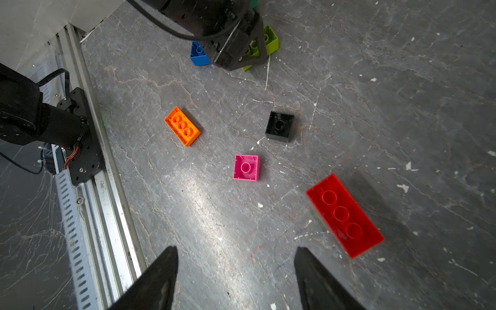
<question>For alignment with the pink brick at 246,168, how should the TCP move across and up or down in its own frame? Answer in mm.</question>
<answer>right: 8 mm, down: 32 mm</answer>
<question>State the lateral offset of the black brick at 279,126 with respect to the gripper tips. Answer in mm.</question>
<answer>right: 53 mm</answer>
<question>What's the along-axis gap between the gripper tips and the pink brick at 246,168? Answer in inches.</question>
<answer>5.6 in</answer>
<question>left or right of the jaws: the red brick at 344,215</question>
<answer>right</answer>
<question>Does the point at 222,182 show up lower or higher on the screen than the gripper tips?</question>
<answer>higher</answer>
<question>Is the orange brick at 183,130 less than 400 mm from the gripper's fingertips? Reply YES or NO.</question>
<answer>YES</answer>
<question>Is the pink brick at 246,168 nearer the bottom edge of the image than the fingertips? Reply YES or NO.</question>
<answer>NO</answer>
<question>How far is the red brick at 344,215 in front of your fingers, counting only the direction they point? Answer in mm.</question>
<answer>58 mm</answer>
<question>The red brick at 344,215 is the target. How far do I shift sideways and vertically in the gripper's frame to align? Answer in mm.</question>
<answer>right: 95 mm, down: 29 mm</answer>
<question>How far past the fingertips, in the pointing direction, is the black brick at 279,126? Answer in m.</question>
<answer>0.167 m</answer>
